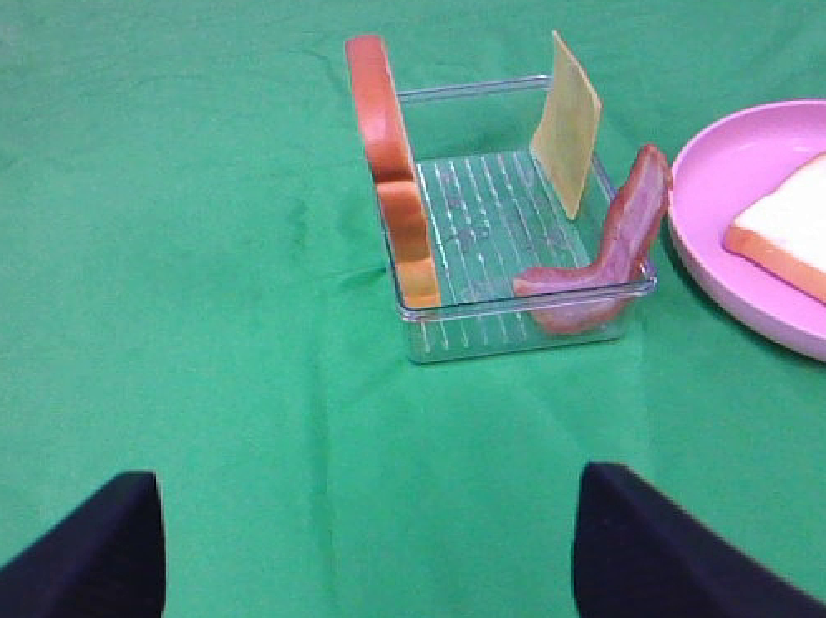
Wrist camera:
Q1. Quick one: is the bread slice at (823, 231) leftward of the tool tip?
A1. No

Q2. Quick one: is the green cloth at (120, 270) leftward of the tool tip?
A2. Yes

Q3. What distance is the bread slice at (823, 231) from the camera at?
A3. 18.0 inches

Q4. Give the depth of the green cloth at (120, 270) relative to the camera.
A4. 19.8 inches

